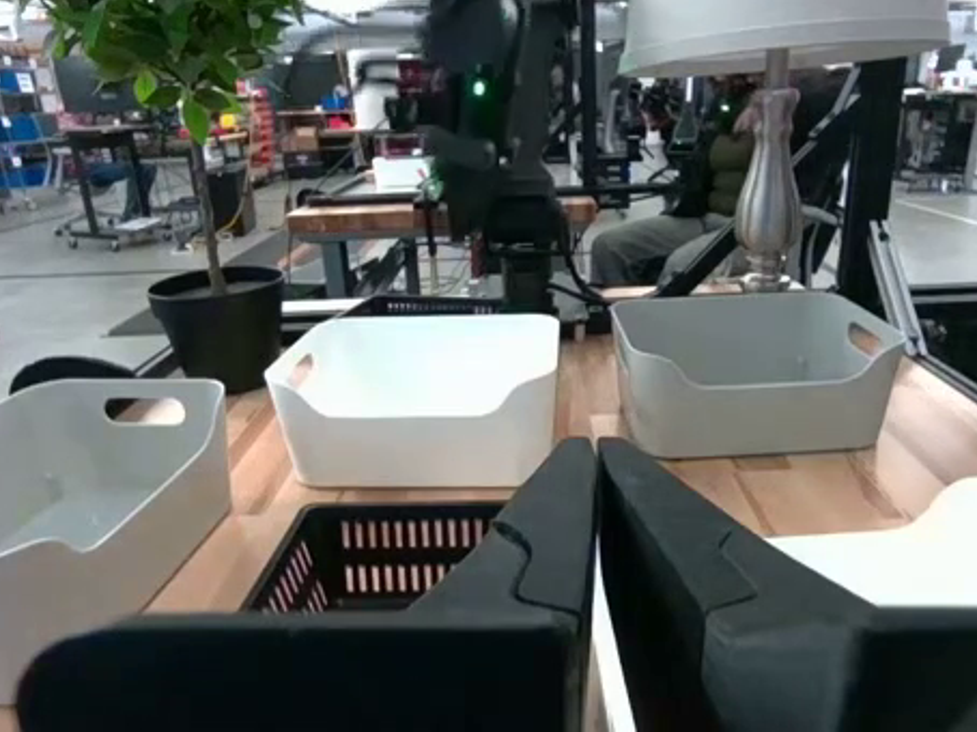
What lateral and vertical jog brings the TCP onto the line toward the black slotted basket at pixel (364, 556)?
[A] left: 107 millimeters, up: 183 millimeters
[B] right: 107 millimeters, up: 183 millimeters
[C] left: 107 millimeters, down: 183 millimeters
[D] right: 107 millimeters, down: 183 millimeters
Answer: [C] left: 107 millimeters, down: 183 millimeters
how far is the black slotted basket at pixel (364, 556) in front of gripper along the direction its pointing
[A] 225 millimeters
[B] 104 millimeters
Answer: [A] 225 millimeters
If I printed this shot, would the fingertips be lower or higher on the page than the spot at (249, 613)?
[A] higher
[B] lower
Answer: [A] higher
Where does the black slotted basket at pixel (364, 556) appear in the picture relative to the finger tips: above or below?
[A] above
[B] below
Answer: [B] below
